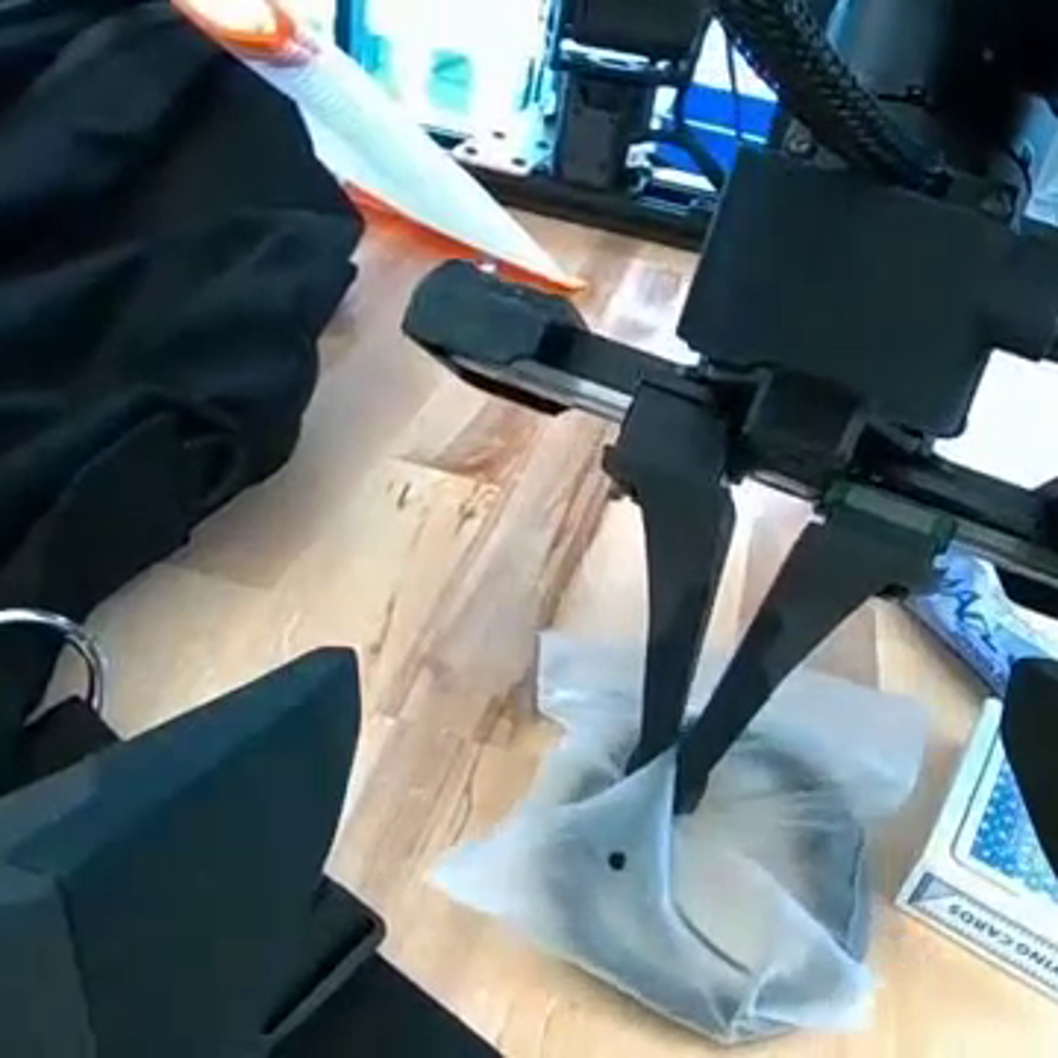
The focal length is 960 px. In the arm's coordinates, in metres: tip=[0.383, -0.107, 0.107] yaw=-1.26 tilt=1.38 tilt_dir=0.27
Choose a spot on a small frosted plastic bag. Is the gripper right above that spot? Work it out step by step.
Small frosted plastic bag: at (700, 853)
Spot straight below the gripper: below the image
Error right in the image ≈ 0.032 m
Error up in the image ≈ 0.067 m
Image right, in the arm's axes = (cos(yaw), sin(yaw)) = (cos(-1.26), sin(-1.26)) = (0.306, -0.952)
Image up, in the arm's axes = (-sin(yaw), cos(yaw)) = (0.952, 0.306)
Move = error right × image right + error up × image up = 0.032 × (0.306, -0.952) + 0.067 × (0.952, 0.306) = (0.074, -0.010) m
New position = tip + move = (0.383, -0.107) + (0.074, -0.010) = (0.457, -0.117) m
Length of the move = √(0.074² + (-0.010)²) = 0.075 m
Lined up (within 0.02 m)? 0.075 ≥ 0.02, so no
